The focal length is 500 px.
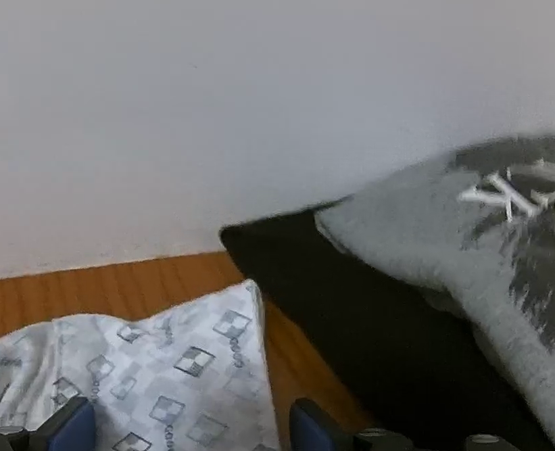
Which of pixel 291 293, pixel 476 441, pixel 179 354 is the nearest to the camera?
pixel 476 441

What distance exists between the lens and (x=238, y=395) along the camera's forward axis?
144mm

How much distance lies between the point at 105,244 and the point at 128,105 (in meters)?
0.069

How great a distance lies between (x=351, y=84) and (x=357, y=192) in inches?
2.27

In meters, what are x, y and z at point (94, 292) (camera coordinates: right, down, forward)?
(-0.082, 0.029, 0.215)

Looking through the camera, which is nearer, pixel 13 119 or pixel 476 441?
pixel 476 441

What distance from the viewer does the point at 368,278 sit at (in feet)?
0.690

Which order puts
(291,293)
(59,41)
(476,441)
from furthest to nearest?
(291,293) > (59,41) > (476,441)

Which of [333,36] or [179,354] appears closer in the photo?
[179,354]

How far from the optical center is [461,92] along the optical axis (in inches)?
11.22

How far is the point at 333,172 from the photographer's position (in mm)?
271

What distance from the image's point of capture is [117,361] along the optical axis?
14.3 centimetres

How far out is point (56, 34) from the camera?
0.183m

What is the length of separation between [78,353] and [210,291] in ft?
0.298

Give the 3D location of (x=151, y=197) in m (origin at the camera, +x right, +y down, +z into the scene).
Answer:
(-0.059, -0.014, 0.234)

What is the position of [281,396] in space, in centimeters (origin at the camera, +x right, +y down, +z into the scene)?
(0.3, 6.3, 18.0)

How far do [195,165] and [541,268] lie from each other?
16.2 centimetres

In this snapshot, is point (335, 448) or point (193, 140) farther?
point (193, 140)

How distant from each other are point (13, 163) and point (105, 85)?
5.3 cm

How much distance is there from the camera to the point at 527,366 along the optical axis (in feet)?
0.475

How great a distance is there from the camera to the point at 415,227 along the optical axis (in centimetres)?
22.7

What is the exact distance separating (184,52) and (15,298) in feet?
0.438

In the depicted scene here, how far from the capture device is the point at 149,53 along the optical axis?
0.204m
